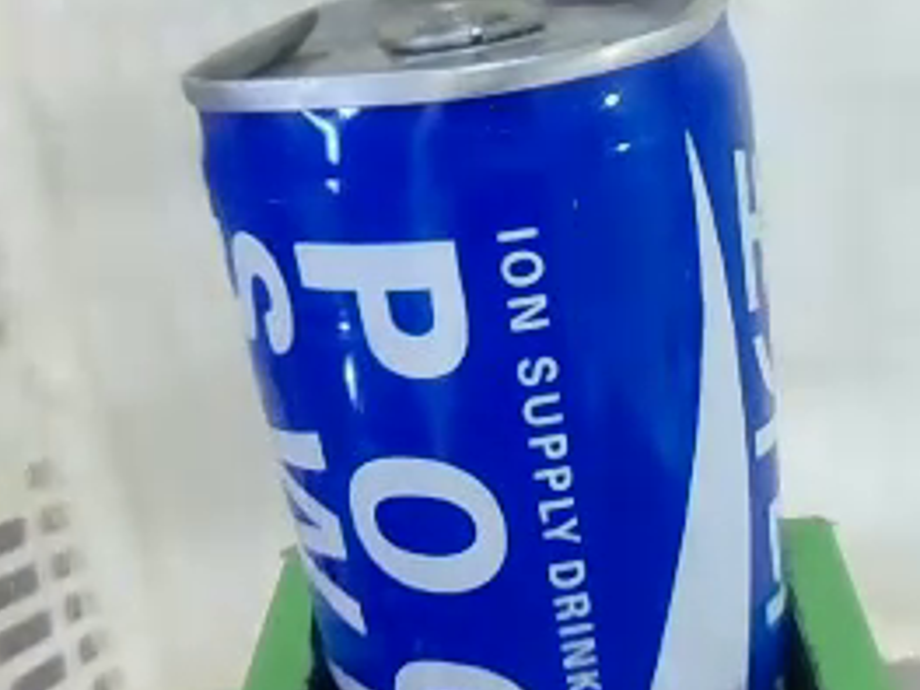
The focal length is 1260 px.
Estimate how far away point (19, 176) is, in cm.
29.5
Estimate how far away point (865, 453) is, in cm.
32.6
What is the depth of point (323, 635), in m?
0.122
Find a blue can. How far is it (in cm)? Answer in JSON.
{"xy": [477, 176], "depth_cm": 9.6}
